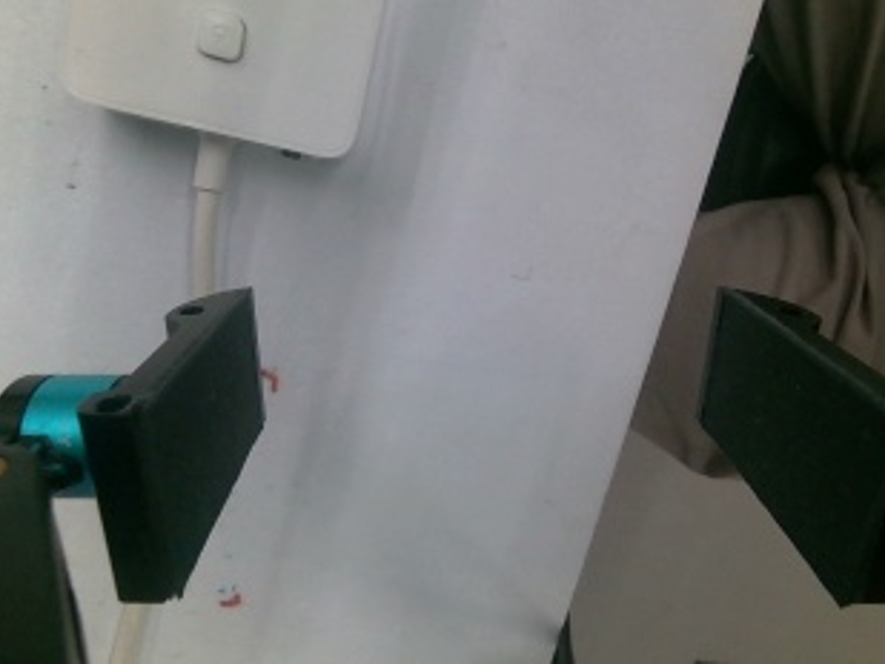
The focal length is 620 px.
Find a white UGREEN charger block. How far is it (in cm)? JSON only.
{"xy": [230, 55], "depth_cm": 17.7}
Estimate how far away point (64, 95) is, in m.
0.201
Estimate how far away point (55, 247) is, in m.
0.212
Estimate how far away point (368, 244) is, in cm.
22.6
